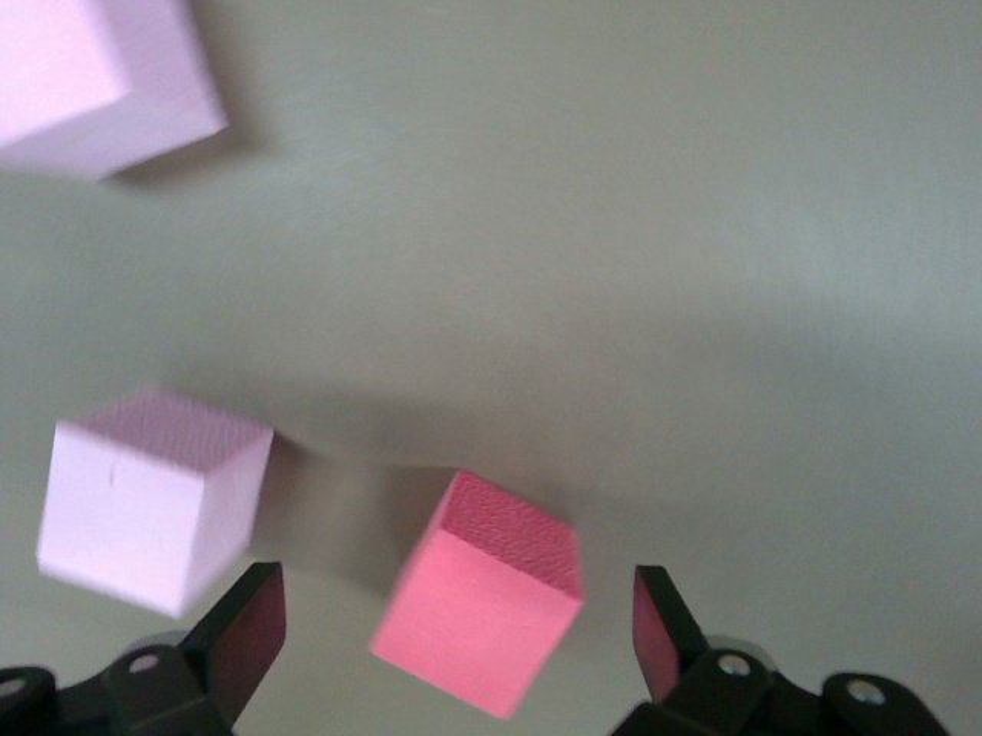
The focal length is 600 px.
Grasp planning: width of the pink block?
8.6 centimeters
Range to the pink block?
22.2 centimeters
